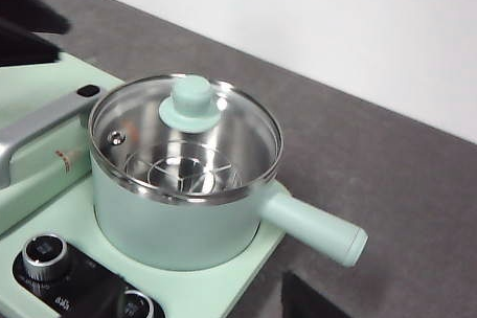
> In OpenGL-style texture coordinates with v = 0 at the bottom of the image, which has the smaller v, the lid at pixel (174,125) or the knob at pixel (45,251)?
the knob
> Looking through the camera, which side of the knob at pixel (45,251) does the lid at pixel (174,125) sit on, left or right?
right
> Scanning this photo from top to bottom, which do you reach first, the knob at pixel (45,251) or the lid at pixel (174,125)?
the lid
> If you cropped inward from the right edge of this photo, which would be cut off first, the knob at pixel (45,251) or the lid at pixel (174,125)?
the lid
